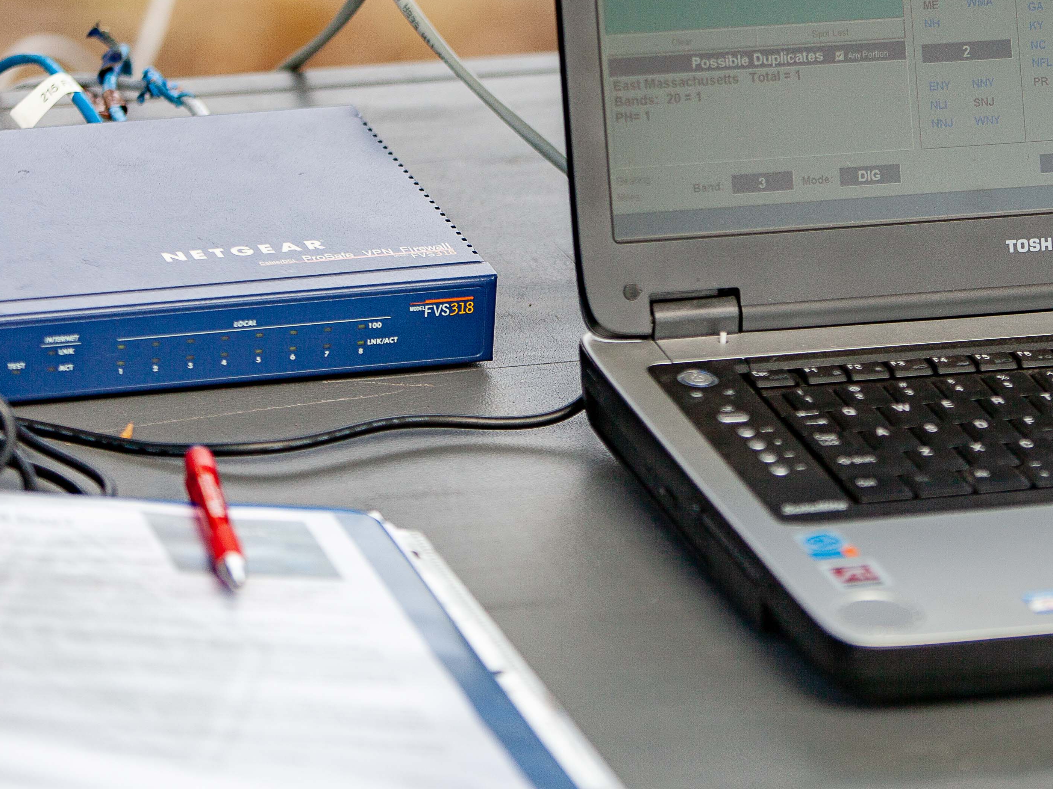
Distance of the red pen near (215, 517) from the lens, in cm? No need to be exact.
About 97 centimetres from the camera.
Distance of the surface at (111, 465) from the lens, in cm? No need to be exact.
About 108 centimetres from the camera.
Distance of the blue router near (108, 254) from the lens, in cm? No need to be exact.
About 115 centimetres from the camera.
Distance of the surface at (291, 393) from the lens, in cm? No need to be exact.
About 115 centimetres from the camera.
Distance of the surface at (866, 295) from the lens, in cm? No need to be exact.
About 113 centimetres from the camera.
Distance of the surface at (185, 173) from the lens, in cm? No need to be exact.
About 123 centimetres from the camera.
